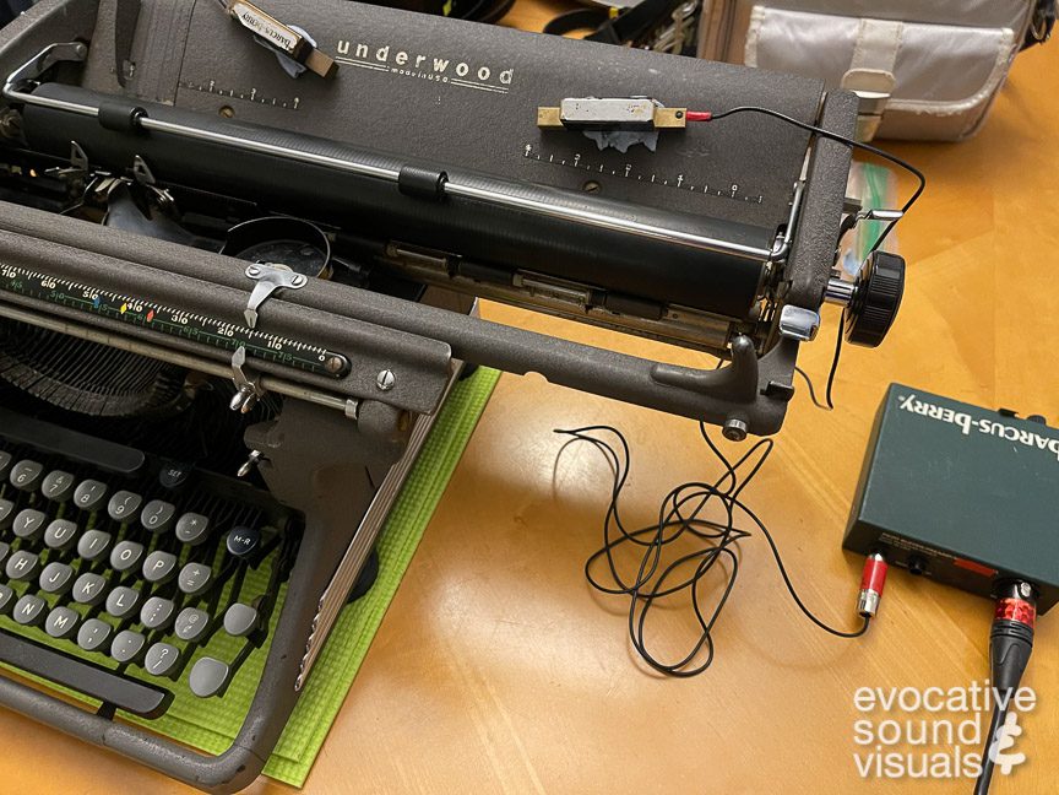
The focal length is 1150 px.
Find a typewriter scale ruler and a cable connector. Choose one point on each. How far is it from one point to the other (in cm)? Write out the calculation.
Typewriter scale ruler: at (642, 176), depth ≈ 57.1 cm
Cable connector: at (872, 584), depth ≈ 62.7 cm
Gap across the image ≈ 24.9 cm
Depth gap = 62.7 − 57.1 = 5.6 cm
Straight-line distance = √(gap across the image² + depth gap²) = √(24.9² + 5.6²) = 25.5 cm
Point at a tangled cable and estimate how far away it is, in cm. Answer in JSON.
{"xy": [671, 530], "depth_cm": 66.7}
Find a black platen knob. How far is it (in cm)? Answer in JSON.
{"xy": [875, 299], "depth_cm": 50.4}
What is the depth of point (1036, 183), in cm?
79.0
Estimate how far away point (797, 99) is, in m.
0.56
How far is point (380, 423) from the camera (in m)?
0.50
